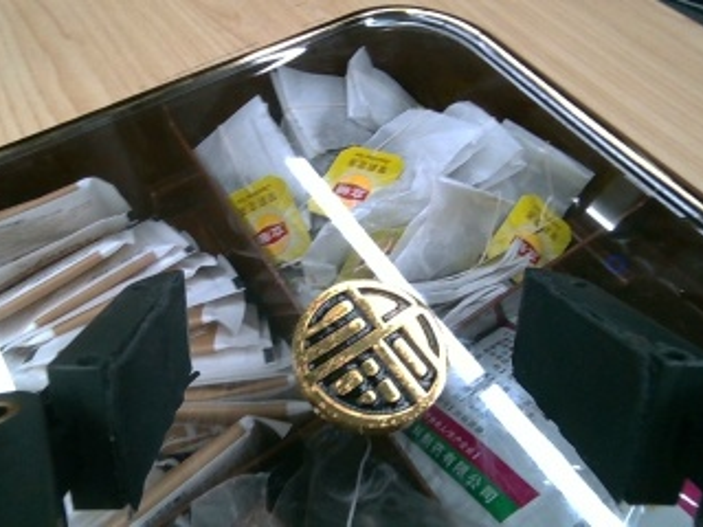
closer to camera: the spot at (255, 82) or the spot at (198, 310)?
Options: the spot at (255, 82) | the spot at (198, 310)
the spot at (198, 310)
What's the camera depth reading for the spot at (214, 286)?
Options: 22.9 centimetres | 15.5 centimetres | 49.9 centimetres | 33.8 centimetres
15.5 centimetres
How far is the spot at (411, 383) from where the picture was taken?
Options: 6.6 centimetres | 9.9 centimetres
9.9 centimetres
